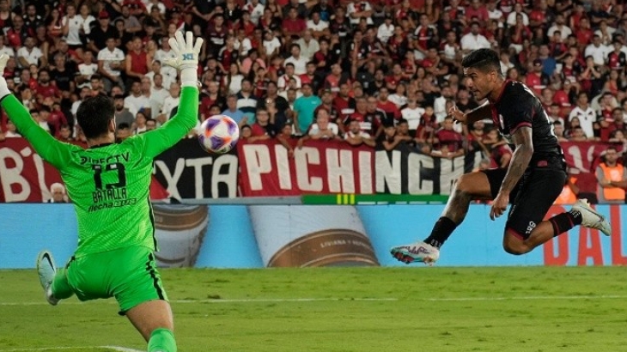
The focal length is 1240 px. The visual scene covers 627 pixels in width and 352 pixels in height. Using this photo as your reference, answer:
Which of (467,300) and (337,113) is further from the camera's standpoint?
(337,113)

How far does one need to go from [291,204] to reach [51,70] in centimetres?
650

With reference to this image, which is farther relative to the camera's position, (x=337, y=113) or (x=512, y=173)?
(x=337, y=113)

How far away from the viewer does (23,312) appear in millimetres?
14797

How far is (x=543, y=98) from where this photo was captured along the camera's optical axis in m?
28.3

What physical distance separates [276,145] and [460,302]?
795 cm

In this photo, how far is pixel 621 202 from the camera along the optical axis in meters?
24.6

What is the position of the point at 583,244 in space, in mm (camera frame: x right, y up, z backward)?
(5165, -1307, -23829)

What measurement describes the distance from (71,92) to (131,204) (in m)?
17.4

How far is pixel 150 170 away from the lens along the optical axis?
25.9 ft

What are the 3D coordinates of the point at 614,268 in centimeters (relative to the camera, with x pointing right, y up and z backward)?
(554, -170, -2293)

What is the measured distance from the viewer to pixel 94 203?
7.62 m

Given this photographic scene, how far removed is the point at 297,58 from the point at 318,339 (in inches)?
610

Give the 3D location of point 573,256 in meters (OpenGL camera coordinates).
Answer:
(4.95, -1.53, -23.74)

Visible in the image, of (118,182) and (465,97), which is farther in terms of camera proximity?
(465,97)

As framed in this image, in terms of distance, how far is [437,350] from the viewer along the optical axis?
11433 mm

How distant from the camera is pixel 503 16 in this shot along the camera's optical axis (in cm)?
3091

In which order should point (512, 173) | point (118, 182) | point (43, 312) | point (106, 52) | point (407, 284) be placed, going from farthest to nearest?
point (106, 52)
point (407, 284)
point (43, 312)
point (512, 173)
point (118, 182)

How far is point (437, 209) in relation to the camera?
22755 millimetres

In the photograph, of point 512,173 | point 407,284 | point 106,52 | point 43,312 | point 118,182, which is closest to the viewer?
point 118,182

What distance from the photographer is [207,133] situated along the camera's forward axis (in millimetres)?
11860

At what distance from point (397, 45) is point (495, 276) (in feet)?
30.9

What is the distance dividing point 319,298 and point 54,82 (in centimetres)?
1001
